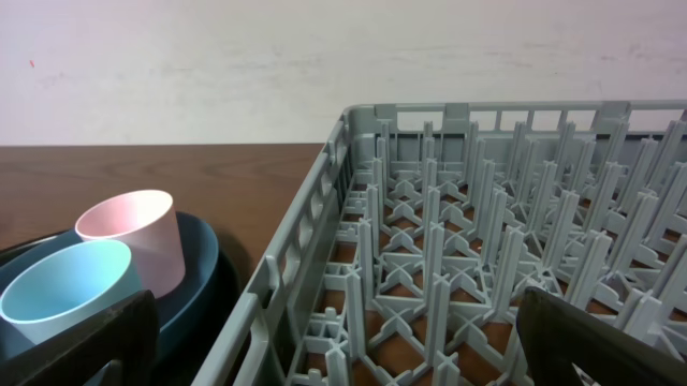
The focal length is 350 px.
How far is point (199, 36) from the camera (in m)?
0.565
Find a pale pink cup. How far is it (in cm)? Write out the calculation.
Position in the image: (140, 208)
Endpoints: (105, 200), (184, 263)
Span in the image = √((184 - 105)² + (263 - 200)²) = 101 px
Actual span ≈ 9.1 cm
Distance = focal length · actual span / span in the image = 350 · 9.1 / 101 = 31.5 cm
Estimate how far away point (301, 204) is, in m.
0.265
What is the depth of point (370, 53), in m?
0.535
